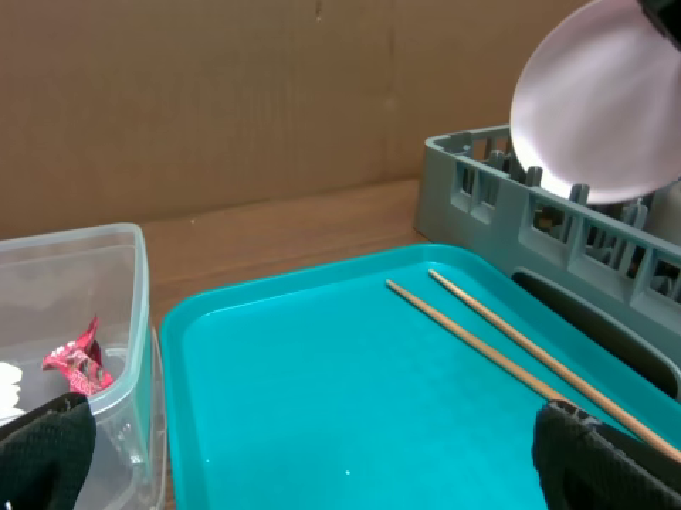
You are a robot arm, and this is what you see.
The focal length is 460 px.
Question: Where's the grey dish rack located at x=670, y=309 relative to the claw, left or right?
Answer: I'm going with right.

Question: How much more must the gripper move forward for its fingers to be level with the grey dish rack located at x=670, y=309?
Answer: 0.177 meters forward.

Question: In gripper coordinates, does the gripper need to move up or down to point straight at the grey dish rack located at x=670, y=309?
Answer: It's down.

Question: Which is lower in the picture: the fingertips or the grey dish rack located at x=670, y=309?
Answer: In the picture, the fingertips appear lower than the grey dish rack located at x=670, y=309.

